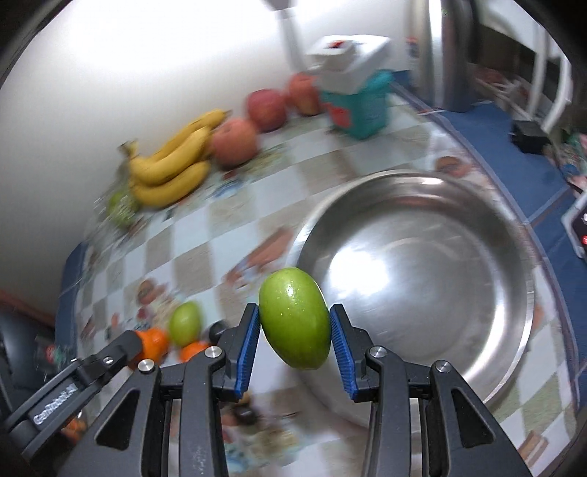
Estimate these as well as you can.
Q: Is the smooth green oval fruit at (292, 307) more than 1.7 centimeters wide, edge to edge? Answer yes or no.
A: Yes.
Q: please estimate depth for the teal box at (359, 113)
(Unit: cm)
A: 22.9 centimeters, roughly.
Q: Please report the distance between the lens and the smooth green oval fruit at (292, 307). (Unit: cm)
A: Depth: 10.6 centimeters.
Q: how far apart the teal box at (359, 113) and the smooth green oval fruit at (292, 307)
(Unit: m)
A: Close to 0.246 meters.
